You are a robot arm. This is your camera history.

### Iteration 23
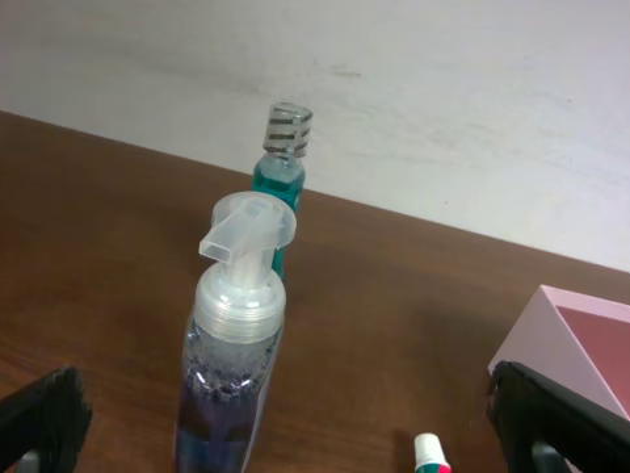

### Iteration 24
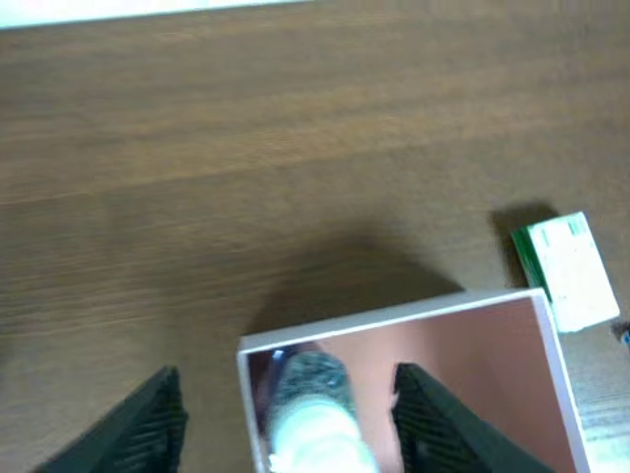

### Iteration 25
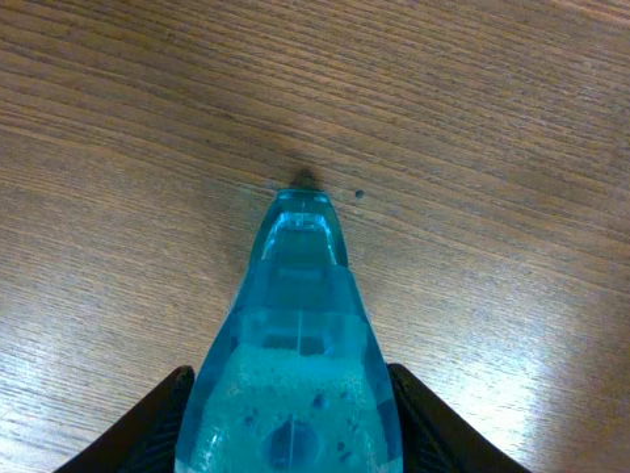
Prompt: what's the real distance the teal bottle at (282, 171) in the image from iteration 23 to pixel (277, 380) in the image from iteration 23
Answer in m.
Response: 0.152m

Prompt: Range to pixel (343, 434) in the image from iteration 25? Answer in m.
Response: 0.067m

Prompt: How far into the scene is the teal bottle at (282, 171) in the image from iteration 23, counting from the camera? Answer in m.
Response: 0.305m

